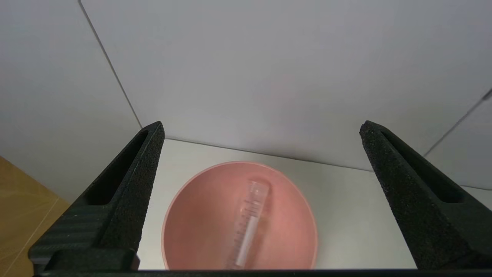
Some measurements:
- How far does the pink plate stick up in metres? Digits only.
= 0.075
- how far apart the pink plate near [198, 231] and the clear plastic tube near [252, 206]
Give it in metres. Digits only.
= 0.069
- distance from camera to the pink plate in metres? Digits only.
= 0.287
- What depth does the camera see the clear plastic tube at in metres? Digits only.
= 0.291
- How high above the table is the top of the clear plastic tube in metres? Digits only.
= 0.050
